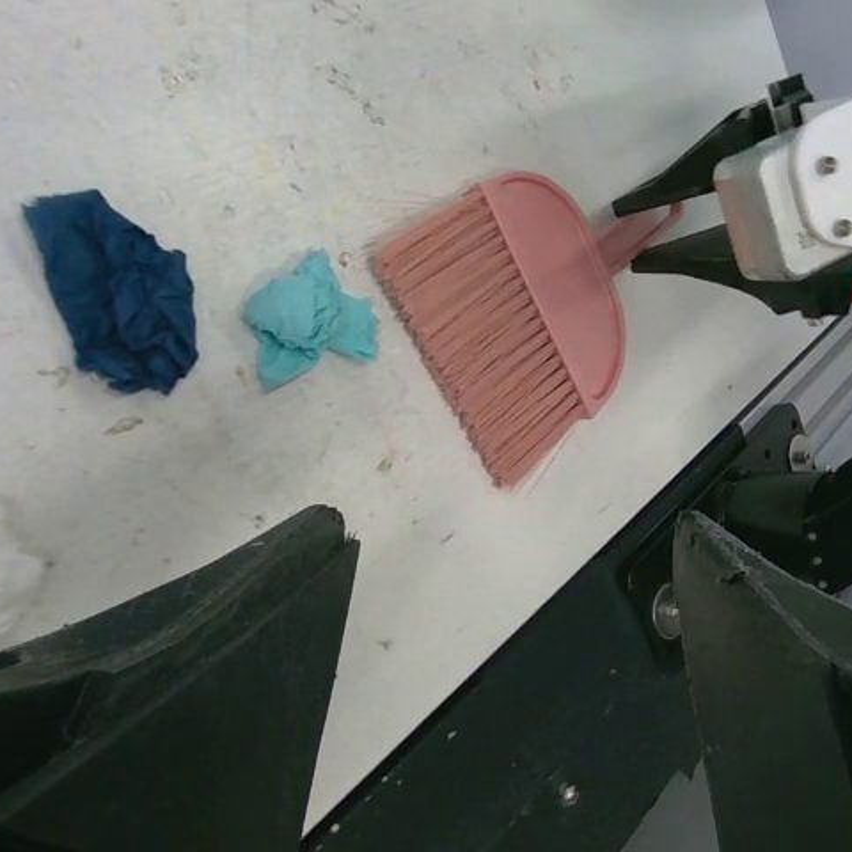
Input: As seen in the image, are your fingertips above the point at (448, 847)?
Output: Yes.
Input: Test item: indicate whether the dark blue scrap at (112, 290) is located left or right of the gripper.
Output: Left.
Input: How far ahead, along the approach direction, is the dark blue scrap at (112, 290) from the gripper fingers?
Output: 3.8 in.
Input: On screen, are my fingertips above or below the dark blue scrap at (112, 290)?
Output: Below.
